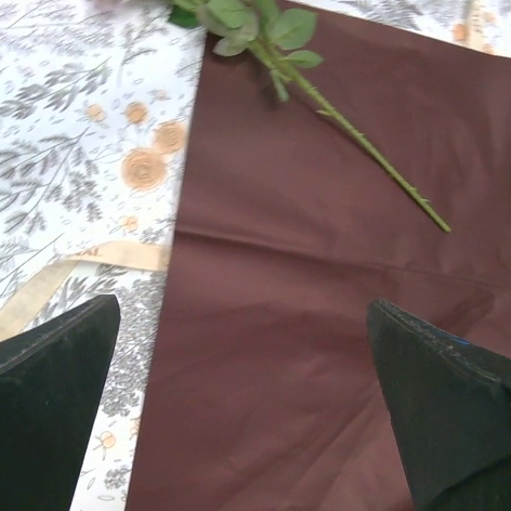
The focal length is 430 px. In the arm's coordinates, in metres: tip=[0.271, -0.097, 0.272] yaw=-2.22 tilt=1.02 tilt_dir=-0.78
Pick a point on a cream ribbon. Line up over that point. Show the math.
Cream ribbon: at (26, 304)
Spot straight below the gripper: (188, 307)
Offset right in the image ≈ -0.139 m
Offset up in the image ≈ 0.003 m
Image right, in the arm's axes = (cos(yaw), sin(yaw)) = (cos(-2.22), sin(-2.22)) = (-0.605, -0.797)
Image up, in the arm's axes = (-sin(yaw), cos(yaw)) = (0.797, -0.605)
Move = offset right * image right + offset up * image up = -0.139 * (-0.605, -0.797) + 0.003 * (0.797, -0.605) = (0.086, 0.109) m
Target = tip + move = (0.271, -0.097) + (0.086, 0.109) = (0.357, 0.012) m
Length of the move = sqrt(0.086^2 + 0.109^2) = 0.139 m
Lined up to begin with (within 0.02 m)? 0.139 >= 0.02, so no
